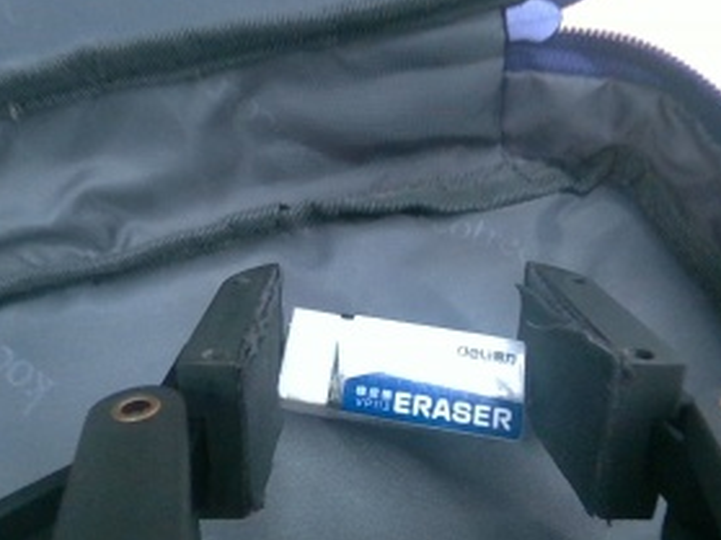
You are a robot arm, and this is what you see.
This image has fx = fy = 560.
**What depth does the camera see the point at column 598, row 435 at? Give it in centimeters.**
About 7.2 centimeters.

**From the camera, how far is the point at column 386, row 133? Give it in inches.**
About 5.5 inches.

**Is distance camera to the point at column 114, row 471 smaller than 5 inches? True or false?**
True.

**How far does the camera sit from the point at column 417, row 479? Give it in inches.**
About 4.4 inches.

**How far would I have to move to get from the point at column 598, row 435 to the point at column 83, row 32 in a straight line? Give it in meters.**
About 0.129 meters.

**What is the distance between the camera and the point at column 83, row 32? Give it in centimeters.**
About 12.4 centimeters.

